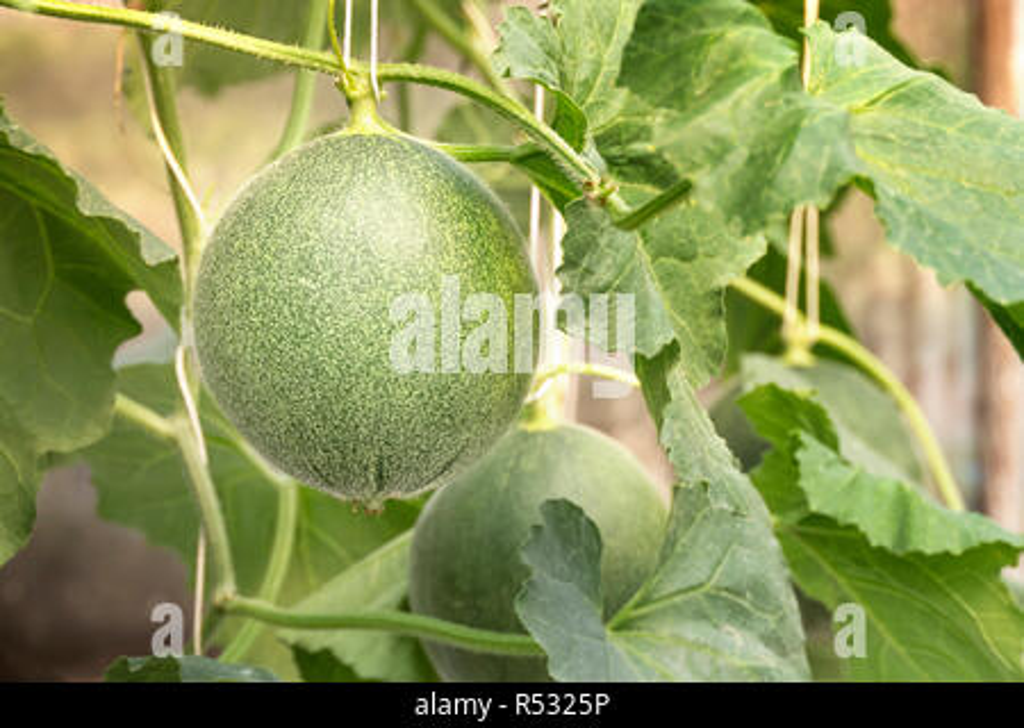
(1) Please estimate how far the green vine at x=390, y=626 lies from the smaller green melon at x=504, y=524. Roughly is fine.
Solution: 3 in
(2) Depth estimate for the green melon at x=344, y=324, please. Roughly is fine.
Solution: 29 in
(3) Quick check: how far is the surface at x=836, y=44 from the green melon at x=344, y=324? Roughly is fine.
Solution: 8 in
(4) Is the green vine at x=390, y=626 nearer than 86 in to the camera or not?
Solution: yes
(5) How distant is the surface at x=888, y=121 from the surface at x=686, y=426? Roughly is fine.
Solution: 5 in
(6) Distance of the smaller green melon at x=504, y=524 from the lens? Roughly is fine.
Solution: 35 in
